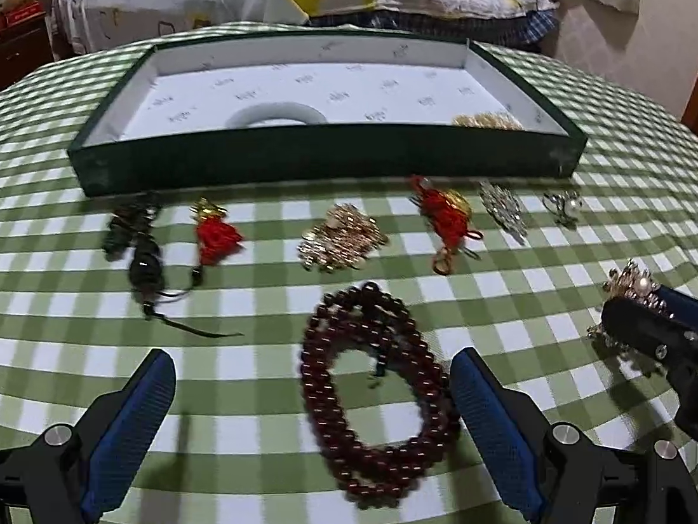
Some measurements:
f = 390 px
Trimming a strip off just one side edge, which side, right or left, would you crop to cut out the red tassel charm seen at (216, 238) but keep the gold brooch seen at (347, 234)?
left
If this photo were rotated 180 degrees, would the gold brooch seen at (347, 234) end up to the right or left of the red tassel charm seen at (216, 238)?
left
